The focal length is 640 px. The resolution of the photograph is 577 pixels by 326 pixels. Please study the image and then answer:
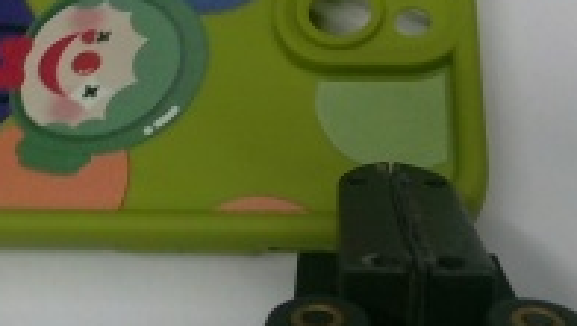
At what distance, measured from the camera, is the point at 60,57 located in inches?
5.01

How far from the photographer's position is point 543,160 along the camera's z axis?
0.394 feet

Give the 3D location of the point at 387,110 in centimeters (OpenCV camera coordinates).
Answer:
(1.8, -1.0, 11.4)

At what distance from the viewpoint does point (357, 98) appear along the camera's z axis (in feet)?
0.379

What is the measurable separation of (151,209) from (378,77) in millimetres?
47

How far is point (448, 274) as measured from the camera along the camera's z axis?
68 millimetres

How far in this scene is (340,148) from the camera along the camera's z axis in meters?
0.113

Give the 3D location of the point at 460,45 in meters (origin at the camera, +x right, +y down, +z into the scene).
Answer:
(0.032, -0.022, 0.116)

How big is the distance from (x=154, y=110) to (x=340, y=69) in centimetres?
3.5

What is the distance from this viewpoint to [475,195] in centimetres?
10.7

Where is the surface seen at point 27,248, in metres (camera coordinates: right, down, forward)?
(-0.050, 0.017, 0.126)

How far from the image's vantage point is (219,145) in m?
0.115

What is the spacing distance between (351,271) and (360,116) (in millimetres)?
49

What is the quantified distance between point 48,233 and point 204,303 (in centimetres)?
3.0

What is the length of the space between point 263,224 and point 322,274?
0.024 meters

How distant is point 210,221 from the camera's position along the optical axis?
110 millimetres

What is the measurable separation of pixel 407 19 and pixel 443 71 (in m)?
0.013

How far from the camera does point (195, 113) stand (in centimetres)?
11.9

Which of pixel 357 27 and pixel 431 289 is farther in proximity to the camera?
pixel 357 27

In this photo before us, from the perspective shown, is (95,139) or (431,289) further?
(95,139)

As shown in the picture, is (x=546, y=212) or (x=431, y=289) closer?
(x=431, y=289)
